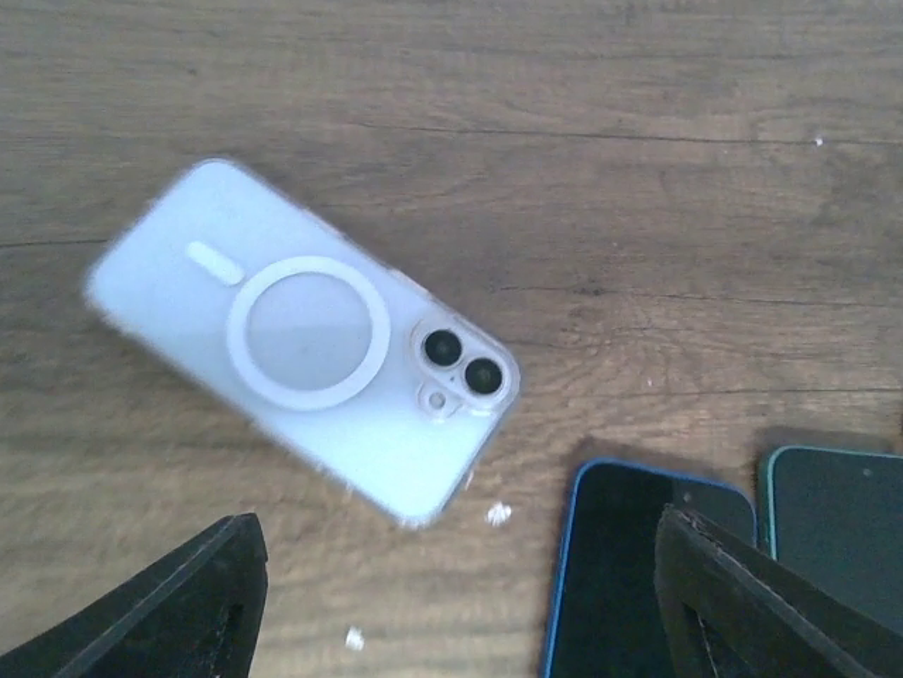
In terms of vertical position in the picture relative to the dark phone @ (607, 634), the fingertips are further up.
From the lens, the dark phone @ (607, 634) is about 19.0 cm away.
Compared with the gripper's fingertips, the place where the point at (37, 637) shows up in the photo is lower.
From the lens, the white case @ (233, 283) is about 19.5 cm away.
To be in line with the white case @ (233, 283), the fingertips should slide 8.0 cm left.
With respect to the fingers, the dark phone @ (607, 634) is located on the right.
